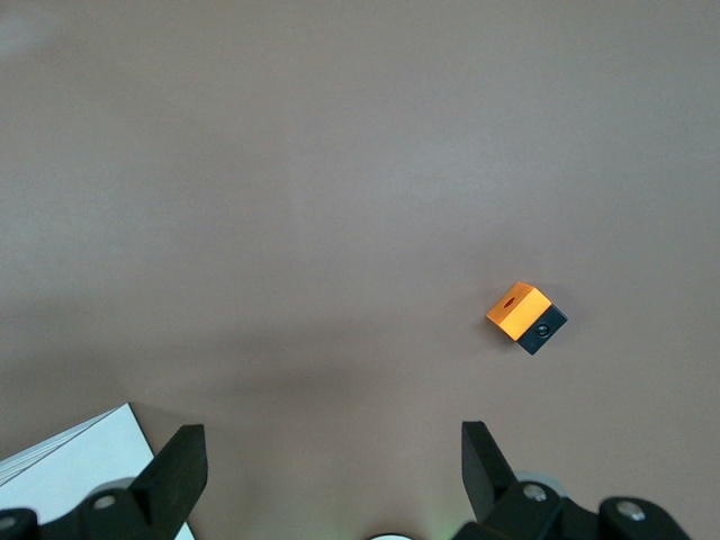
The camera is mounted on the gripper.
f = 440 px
[request] Can you measure the surface at (x=536, y=105) to the surface at (x=645, y=325)? Round it. Answer in a sentence.
[reply] That's roughly 37 centimetres.
[request] Range to the surface at (x=645, y=325)? Round it. Tell me briefly.
[reply] Maybe 65 centimetres.
[request] Give the depth of the surface at (x=68, y=380) relative to the camera. Round it. Answer in a sentence.
[reply] Its depth is about 69 centimetres.
[request] Say how far the surface at (x=299, y=102) is from the surface at (x=673, y=34). Round it. Tell me briefly.
[reply] About 54 centimetres.
[request] Could you check if the surface at (x=299, y=102) is closer to the camera than 40 centimetres? Yes or no?
[reply] No.
[request] Depth of the surface at (x=536, y=105) from the viewer? Round it. Tell me briefly.
[reply] About 63 centimetres.
[request] I'd like to know the distance between the surface at (x=134, y=198) and the surface at (x=431, y=124). Round it. Tell me briefly.
[reply] Roughly 46 centimetres.
[request] I want to know how far the surface at (x=673, y=34) is from the camera. Round it. Answer in a sentence.
[reply] It's about 61 centimetres away.
